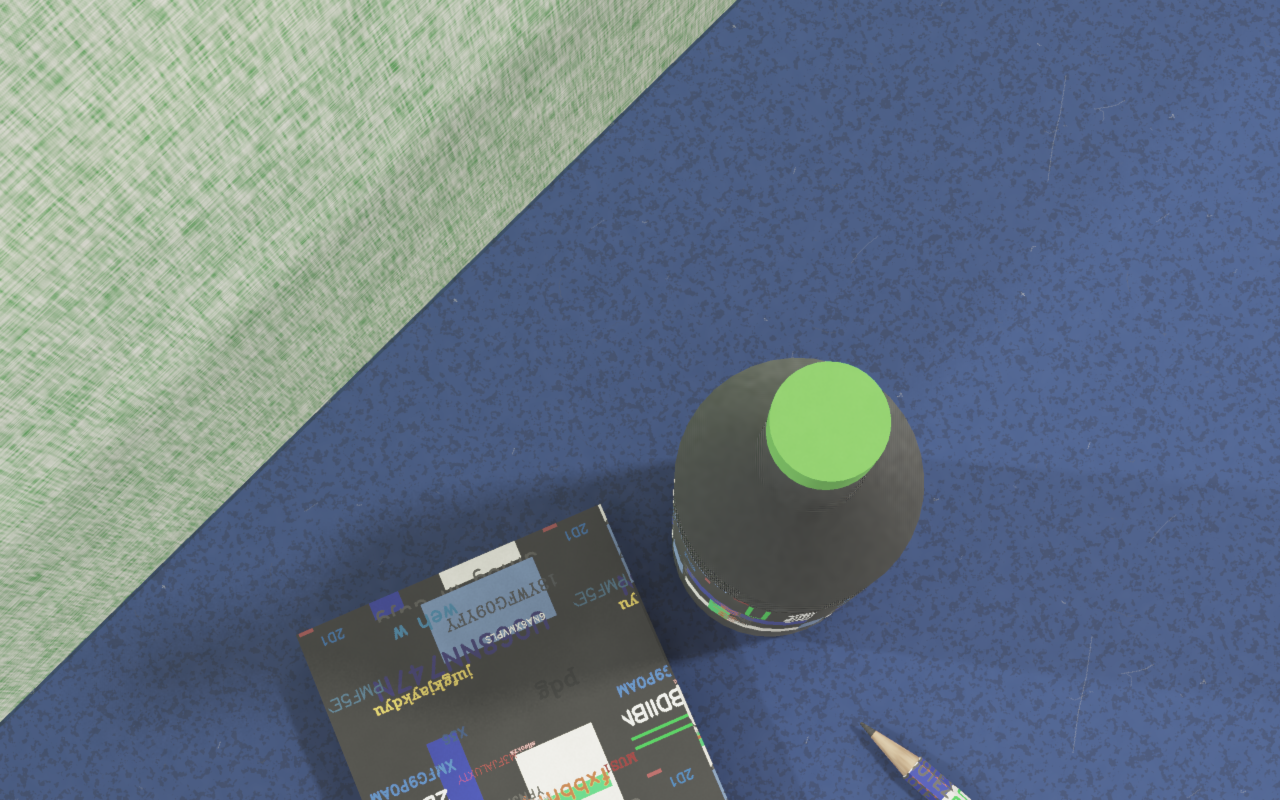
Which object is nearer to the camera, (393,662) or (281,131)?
(393,662)

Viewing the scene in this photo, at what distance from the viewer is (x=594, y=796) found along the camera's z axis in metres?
0.749

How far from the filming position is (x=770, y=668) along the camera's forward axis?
2.555 feet

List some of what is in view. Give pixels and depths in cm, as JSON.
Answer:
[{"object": "bottle", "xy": [792, 494], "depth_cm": 52.8}]

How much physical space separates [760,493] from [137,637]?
1.092 ft

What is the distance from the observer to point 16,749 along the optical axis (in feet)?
2.550

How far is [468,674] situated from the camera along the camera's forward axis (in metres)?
0.758

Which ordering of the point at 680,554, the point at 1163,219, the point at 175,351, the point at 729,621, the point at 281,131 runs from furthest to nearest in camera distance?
the point at 175,351
the point at 281,131
the point at 1163,219
the point at 729,621
the point at 680,554

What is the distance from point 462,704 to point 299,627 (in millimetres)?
77

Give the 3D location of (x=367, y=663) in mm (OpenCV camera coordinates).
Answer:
(-104, 101, 759)

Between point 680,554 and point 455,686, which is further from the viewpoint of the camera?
point 455,686

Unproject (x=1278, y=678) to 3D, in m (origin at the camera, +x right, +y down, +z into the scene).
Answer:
(0.249, 0.109, 0.776)

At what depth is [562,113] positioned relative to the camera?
1327 millimetres

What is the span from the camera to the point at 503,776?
75.1 centimetres

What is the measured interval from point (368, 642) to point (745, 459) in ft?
0.831

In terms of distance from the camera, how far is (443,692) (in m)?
0.757

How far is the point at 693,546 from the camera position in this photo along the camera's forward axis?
601 mm
